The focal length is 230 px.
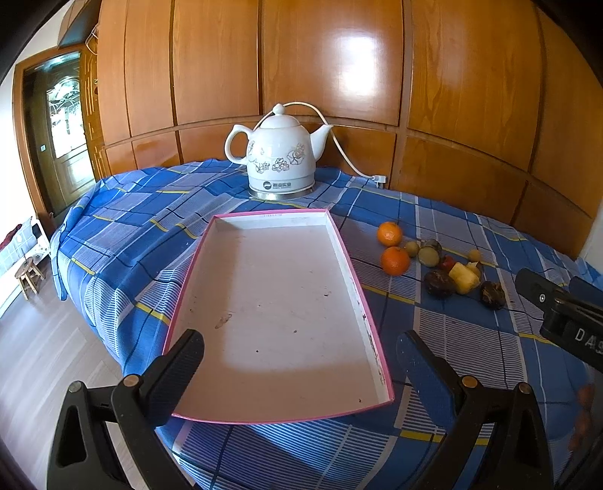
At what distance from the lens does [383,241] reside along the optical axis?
0.337 meters

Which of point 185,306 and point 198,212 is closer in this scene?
point 185,306

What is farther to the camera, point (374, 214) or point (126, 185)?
point (126, 185)

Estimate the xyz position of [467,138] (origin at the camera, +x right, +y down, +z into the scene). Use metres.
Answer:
(0.407, -0.302, 0.391)

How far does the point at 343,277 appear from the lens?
28.4cm

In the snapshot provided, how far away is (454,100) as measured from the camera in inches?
13.72

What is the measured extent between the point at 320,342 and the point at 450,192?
0.537m

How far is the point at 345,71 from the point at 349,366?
60.7 centimetres

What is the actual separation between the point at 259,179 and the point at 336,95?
30.4 cm

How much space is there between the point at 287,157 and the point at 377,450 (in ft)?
1.512

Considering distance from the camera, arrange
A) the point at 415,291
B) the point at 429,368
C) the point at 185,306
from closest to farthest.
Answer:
the point at 429,368, the point at 185,306, the point at 415,291

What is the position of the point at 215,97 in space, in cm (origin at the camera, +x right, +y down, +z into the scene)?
(-26.8, -52.8, 56.2)

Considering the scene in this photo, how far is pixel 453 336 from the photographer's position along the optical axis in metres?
0.216

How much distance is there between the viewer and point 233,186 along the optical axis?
0.525 metres

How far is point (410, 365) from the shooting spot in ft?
0.281

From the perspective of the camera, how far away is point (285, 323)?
233mm

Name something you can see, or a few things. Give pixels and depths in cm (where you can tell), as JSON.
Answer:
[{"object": "oranges", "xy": [395, 260], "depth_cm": 27.8}, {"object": "white floral electric kettle", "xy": [281, 156], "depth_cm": 41.2}, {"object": "small stool", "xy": [25, 272]}, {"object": "pink-rimmed white tray", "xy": [347, 260], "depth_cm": 26.8}]

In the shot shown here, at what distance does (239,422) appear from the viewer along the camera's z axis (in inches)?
5.25
